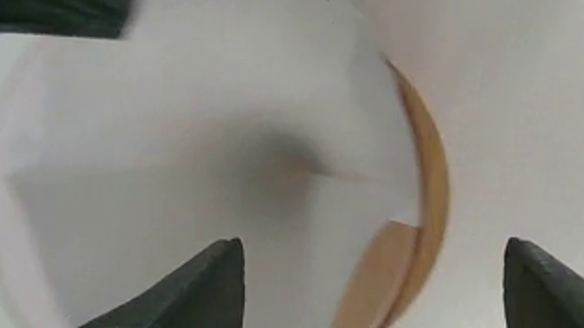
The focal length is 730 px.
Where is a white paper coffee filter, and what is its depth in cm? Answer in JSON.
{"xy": [243, 115], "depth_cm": 21.8}
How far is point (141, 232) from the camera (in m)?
0.202
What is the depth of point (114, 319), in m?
0.102
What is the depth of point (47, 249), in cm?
18.6
